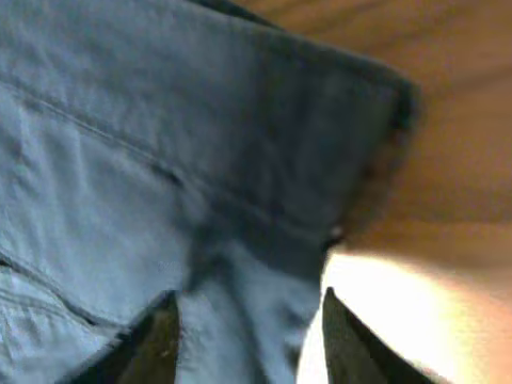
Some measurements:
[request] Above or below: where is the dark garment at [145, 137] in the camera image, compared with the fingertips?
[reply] The dark garment at [145, 137] appears above the fingertips in the camera image.
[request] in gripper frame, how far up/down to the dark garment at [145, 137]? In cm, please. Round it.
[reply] Move the gripper 4cm up.
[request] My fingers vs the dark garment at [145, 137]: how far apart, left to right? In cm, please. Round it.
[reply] 3cm left or so.
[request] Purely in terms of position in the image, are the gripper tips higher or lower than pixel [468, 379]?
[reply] In the image, the gripper tips appear higher than pixel [468, 379].
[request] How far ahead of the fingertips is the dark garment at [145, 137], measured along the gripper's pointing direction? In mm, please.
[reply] 39mm.
